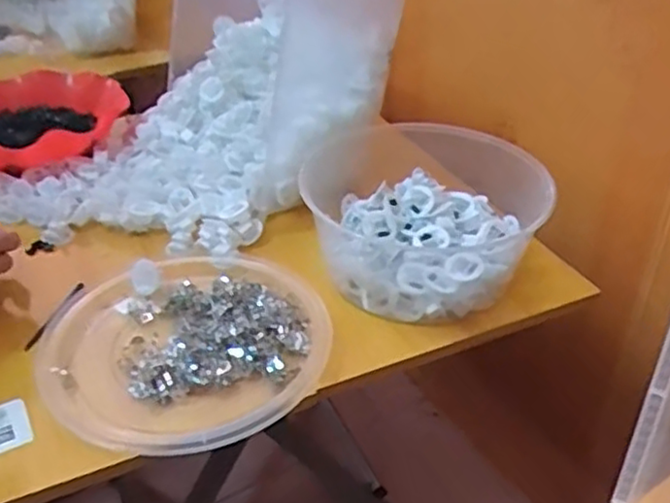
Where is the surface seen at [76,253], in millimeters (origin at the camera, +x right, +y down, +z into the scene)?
(-281, 3, 754)

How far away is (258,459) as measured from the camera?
3.697ft

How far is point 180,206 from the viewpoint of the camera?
31.27 inches

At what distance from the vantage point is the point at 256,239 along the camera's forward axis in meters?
0.742

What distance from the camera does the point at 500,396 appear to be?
45.80 inches

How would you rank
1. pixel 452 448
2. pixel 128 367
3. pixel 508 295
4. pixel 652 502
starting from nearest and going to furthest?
1. pixel 652 502
2. pixel 128 367
3. pixel 508 295
4. pixel 452 448

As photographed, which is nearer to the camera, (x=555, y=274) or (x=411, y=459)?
(x=555, y=274)

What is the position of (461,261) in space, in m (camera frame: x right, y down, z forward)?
(0.111, 0.009, 0.609)

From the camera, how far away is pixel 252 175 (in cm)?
77.9

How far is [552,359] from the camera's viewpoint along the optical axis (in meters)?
1.122

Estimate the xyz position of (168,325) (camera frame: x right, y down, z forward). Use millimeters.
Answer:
(-148, 66, 618)

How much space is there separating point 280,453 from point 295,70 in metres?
0.665

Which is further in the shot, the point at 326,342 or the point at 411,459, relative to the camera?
the point at 411,459

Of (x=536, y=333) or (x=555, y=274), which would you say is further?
(x=536, y=333)

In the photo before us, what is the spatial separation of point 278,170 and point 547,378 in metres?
0.633

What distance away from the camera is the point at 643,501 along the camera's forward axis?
18.62 inches

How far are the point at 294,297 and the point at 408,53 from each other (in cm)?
53.3

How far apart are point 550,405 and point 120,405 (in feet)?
2.660

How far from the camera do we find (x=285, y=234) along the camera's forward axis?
2.505 feet

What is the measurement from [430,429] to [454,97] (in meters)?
0.557

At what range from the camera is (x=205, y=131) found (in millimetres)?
873

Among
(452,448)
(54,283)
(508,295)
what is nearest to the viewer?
(508,295)
